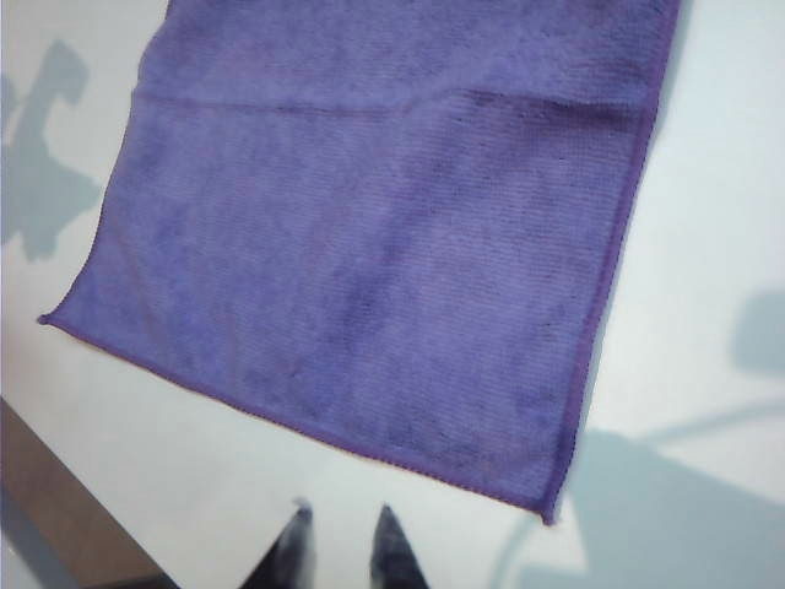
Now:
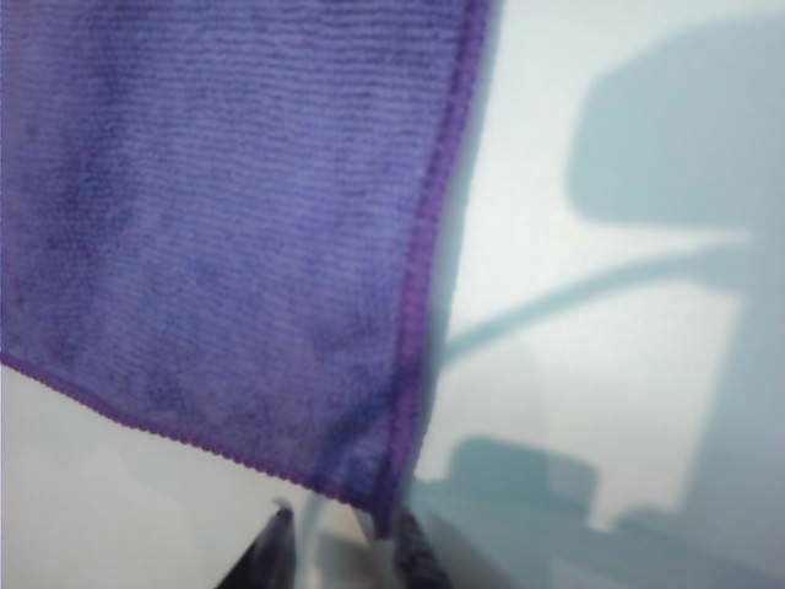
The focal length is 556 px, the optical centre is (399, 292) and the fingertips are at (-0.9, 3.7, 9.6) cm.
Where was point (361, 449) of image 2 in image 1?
[534, 471]
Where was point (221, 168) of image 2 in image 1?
[452, 305]
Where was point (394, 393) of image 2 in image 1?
[561, 435]
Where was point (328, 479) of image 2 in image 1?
[509, 490]
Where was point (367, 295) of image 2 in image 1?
[552, 377]
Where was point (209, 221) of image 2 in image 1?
[441, 333]
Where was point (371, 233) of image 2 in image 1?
[555, 345]
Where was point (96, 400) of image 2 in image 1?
[338, 440]
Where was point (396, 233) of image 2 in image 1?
[569, 346]
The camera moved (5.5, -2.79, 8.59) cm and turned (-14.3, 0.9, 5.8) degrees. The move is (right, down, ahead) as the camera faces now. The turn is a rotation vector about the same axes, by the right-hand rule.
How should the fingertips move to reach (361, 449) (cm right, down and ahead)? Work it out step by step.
Same point in image 1: (534, 471)
Lens distortion: small
Corrected for the turn = (534, 471) rotated by (14.3, -0.9, -5.8) degrees = (529, 313)
Disparity in x = 529 - 361 = 168 px
Pixels from centre = 529 - 399 = 130 px
Depth = (focal length × move right - pixels from centre × move ahead) / disparity = (556 × 5.5 - 130 × 8.59) / 168 = (3058 - 1116.7) / 168 = 1941.3 / 168 = 11.6 cm
Right of the camera = (x - centre x) × depth / focal length = (361 - 399) × 11.6 / 556 = -0.8 cm
Down from the camera = (y - centre y) × depth / focal length = (449 - 292) × 11.6 / 556 = 3.3 cm
From the fingertips = (right, down, depth) - fingertips = (-0.8, 3.3, 11.6) - (-0.9, 3.7, 9.6) = (0.1, -0.4, 2.0) cm
Would closing now pinch that exact spot? no
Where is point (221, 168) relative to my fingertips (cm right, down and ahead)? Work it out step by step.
Same point in image 1: (452, 305)
Lens distortion: small
Corrected for the turn = (452, 305) rotated by (14.3, -0.9, -5.8) degrees = (438, 159)
Disparity in x = 438 - 221 = 217 px
Pixels from centre = 438 - 399 = 39 px
Depth = (focal length × move right - pixels from centre × move ahead) / disparity = (556 × 5.5 - 39 × 8.59) / 217 = (3058 - 335.01) / 217 = 2722.99 / 217 = 12.5 cm
Right of the camera = (x - centre x) × depth / focal length = (221 - 399) × 12.5 / 556 = -4.0 cm
Down from the camera = (y - centre y) × depth / focal length = (168 - 292) × 12.5 / 556 = -2.8 cm
From the fingertips = (right, down, depth) - fingertips = (-4.0, -2.8, 12.5) - (-0.9, 3.7, 9.6) = (-3.1, -6.5, 2.9) cm
Would closing now pinch that exact spot? no
